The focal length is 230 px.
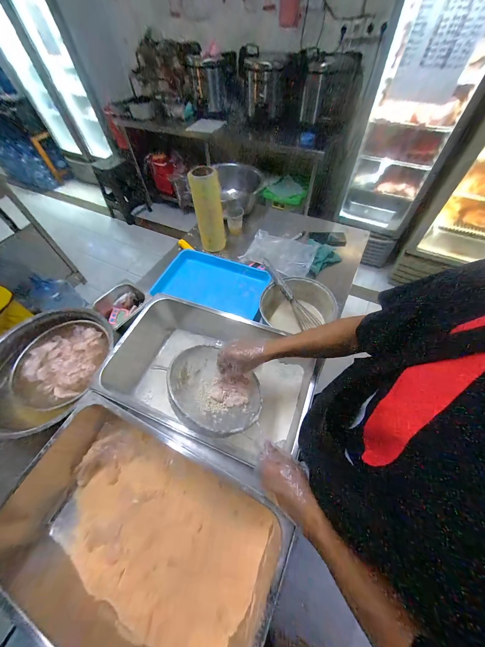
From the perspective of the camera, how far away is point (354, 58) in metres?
1.095

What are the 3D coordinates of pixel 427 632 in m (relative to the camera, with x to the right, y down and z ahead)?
(0.194, 0.325, 0.246)

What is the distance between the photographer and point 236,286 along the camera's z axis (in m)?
0.952

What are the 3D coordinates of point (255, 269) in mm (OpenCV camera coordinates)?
(52, -217, 935)

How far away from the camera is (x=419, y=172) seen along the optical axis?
1.447m

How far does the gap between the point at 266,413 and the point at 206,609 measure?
39.4 cm

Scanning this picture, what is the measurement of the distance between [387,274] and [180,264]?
5.929ft

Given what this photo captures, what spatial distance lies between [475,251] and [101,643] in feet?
7.300

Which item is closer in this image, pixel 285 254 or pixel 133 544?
pixel 133 544

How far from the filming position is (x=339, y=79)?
122.3cm

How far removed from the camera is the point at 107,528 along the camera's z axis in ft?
1.712

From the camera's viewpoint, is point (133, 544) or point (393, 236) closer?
point (133, 544)

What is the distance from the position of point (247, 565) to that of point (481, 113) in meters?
2.021

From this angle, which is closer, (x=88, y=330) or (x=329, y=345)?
(x=329, y=345)

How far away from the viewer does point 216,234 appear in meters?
1.139

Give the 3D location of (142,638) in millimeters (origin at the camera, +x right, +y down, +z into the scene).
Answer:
(-180, 569, 423)

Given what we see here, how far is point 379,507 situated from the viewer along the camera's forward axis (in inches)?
13.76

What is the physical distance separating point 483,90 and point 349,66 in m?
0.593

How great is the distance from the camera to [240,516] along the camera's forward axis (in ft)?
1.839

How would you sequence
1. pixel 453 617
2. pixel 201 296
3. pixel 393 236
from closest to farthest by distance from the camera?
pixel 453 617, pixel 201 296, pixel 393 236

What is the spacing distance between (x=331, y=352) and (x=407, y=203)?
1.703 meters

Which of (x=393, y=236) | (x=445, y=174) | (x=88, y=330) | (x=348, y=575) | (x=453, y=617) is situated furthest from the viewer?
(x=393, y=236)

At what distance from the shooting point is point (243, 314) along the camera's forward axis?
95.9 centimetres
